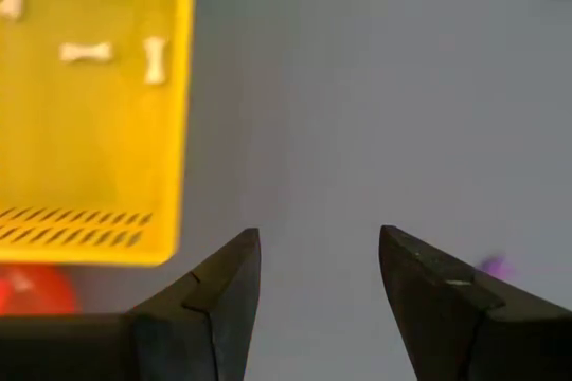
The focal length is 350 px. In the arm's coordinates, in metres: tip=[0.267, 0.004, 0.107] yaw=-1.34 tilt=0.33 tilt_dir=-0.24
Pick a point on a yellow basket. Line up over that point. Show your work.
Yellow basket: pixel (66, 132)
Going straight down, the gripper lands at: (274, 206)
Offset right in the picture ≈ -0.119 m
Offset up in the picture ≈ 0.044 m
Picture right, in the arm's axes = (cos(yaw), sin(yaw)) = (cos(-1.34), sin(-1.34)) = (0.229, -0.973)
Picture up, in the arm's axes = (-sin(yaw), cos(yaw)) = (0.973, 0.229)
Move = offset right × picture right + offset up × picture up = -0.119 × (0.229, -0.973) + 0.044 × (0.973, 0.229) = (0.016, 0.126) m
Goal = tip + move = (0.267, 0.004) + (0.016, 0.126) = (0.283, 0.130) m
Length of the move = √(0.016² + 0.126²) = 0.127 m
Lined up before the move (within 0.02 m)? 0.127 ≥ 0.02, so no
